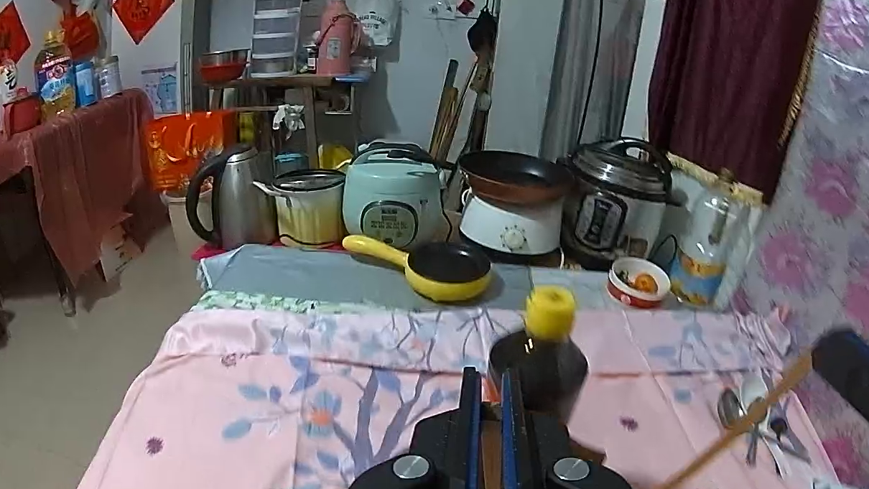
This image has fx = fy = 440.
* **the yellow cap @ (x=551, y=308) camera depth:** 29.7 cm
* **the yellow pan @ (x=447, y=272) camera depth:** 76.9 cm
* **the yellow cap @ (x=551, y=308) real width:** 3.4 cm
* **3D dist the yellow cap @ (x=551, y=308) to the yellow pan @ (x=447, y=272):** 48.8 cm
